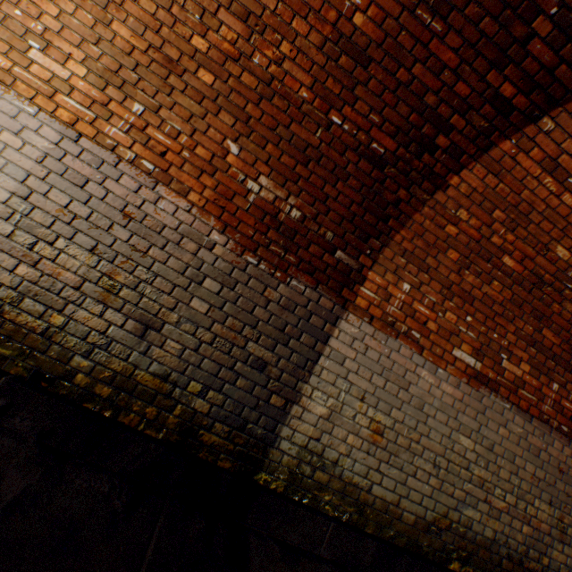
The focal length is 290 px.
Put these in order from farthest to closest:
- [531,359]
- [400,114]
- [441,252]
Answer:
[531,359] > [441,252] > [400,114]

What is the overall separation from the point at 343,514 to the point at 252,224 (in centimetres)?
254

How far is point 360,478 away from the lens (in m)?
2.46

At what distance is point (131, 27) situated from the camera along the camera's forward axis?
7.47ft

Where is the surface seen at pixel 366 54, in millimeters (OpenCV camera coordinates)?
(676, -1937, 2389)

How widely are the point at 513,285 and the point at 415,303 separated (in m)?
1.19

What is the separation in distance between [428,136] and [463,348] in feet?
6.87

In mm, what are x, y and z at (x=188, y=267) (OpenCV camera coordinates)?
(-778, -146, 2273)

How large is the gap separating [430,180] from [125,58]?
2820mm

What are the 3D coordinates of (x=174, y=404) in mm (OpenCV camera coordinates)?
(-824, 877, 2119)

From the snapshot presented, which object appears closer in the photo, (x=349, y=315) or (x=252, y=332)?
(x=252, y=332)

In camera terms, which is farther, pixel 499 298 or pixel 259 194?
pixel 499 298

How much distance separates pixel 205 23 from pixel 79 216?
6.07ft

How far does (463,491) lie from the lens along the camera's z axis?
2.74 m

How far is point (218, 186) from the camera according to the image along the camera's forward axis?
2.41 metres

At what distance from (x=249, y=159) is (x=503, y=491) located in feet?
13.3

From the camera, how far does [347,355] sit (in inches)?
101

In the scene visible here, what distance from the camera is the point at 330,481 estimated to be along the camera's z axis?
238cm

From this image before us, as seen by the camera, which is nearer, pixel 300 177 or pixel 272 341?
pixel 272 341

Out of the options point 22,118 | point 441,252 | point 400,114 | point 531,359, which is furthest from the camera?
point 531,359

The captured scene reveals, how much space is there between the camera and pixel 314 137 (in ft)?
8.45

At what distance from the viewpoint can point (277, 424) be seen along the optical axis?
7.60 ft

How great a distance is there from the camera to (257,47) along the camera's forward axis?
2385 mm
